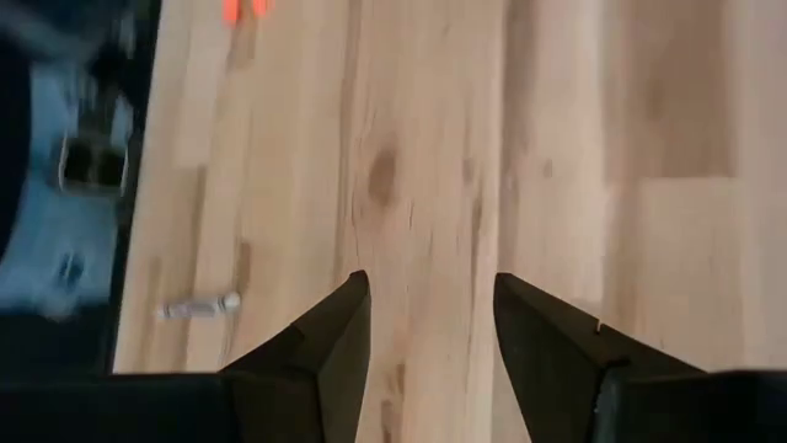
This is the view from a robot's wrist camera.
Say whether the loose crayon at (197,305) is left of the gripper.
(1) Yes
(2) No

(1)

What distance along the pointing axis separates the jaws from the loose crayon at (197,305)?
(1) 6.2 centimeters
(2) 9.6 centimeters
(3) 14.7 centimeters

(3)

